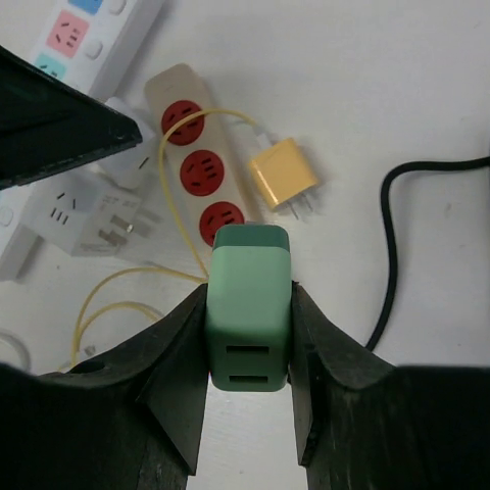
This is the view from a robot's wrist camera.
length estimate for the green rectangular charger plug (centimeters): 5.5
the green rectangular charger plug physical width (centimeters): 2.5
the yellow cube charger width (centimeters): 4.2
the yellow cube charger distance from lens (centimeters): 30.4
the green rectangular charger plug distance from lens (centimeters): 12.4
